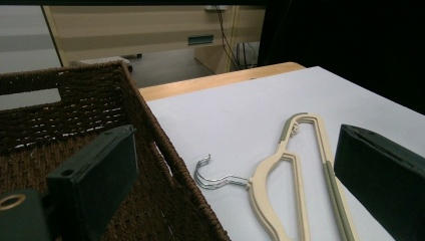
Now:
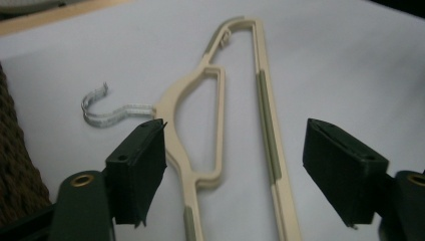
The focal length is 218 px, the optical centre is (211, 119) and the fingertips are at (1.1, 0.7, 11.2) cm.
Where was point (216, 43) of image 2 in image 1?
[288, 133]
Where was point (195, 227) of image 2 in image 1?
out of view
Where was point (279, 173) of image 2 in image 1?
out of view
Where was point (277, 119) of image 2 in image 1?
[346, 204]
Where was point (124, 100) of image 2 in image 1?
[223, 170]
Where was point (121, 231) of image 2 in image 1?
out of view
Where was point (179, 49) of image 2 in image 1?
[259, 133]
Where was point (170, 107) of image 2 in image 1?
[263, 182]
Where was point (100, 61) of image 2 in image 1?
[201, 134]
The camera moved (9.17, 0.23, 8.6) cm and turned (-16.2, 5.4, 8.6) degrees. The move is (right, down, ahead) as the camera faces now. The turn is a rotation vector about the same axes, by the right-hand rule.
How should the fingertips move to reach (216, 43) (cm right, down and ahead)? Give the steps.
Match in image 1: (288, 133)
Lens distortion: small
Corrected for the turn = (288, 133) rotated by (16.2, -5.4, -8.6) degrees = (264, 61)
Disparity in x = 264 - 216 = 48 px
Pixels from centre = 264 - 211 = 53 px
Depth = (focal length * move right - pixels from centre * move ahead) / disparity = (218 * 9.17 - 53 * 8.6) / 48 = (1999.06 - 455.8) / 48 = 1543.26 / 48 = 32.2 cm
Right of the camera = (x - centre x) * depth / focal length = (216 - 211) * 32.2 / 218 = 0.7 cm
Down from the camera = (y - centre y) * depth / focal length = (43 - 119) * 32.2 / 218 = -11.2 cm
From the fingertips = (right, down, depth) - fingertips = (0.7, -11.2, 32.2) - (1.1, 0.7, 11.2) = (-0.4, -11.9, 21.0) cm
Between the fingers? no
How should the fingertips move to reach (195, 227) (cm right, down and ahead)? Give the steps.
Match in image 1: out of view, so can't triangulate
Depth ≈ 17.0 cm
Right of the camera = (x - centre x) * depth / focal length = (195 - 211) * 17.0 / 218 = -1.2 cm
Down from the camera = (y - centre y) * depth / focal length = (227 - 119) * 17.0 / 218 = 8.4 cm
From the fingertips = (right, down, depth) - fingertips = (-1.2, 8.4, 17.0) - (1.1, 0.7, 11.2) = (-2.3, 7.7, 5.8) cm
Between the fingers? no
